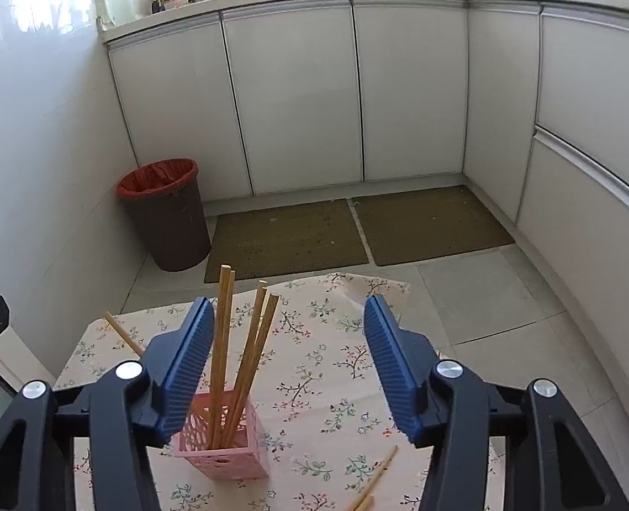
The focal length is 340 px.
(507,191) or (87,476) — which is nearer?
(87,476)

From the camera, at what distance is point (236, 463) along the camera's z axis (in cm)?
28.8

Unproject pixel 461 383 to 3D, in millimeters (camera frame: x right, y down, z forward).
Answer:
(38, 33, 77)

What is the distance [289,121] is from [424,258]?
1.995ft

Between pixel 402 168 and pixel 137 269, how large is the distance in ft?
3.301

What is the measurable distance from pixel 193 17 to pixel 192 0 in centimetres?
47.8

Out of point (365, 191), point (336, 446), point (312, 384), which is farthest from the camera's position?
point (365, 191)

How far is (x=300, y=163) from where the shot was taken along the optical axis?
1148 mm

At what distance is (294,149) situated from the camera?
43.77 inches

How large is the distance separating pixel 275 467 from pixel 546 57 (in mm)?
963

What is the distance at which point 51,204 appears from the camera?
60.7 cm

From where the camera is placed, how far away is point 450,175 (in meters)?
1.242

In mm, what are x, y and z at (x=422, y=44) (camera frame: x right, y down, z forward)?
(365, -666, 905)

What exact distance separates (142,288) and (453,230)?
1033 millimetres

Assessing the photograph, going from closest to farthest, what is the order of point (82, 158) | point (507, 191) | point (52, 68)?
point (52, 68)
point (82, 158)
point (507, 191)

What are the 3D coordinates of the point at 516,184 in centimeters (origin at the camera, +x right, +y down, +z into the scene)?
(60.9, -19.4, 87.6)

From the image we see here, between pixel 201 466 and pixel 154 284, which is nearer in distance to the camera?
pixel 201 466

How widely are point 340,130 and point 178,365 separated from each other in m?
1.099

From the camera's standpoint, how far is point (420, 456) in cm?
32.8

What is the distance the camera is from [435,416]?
0.072 m

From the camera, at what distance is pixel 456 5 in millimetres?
816

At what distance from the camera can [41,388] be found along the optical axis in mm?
61

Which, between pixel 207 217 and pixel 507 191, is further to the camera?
pixel 207 217
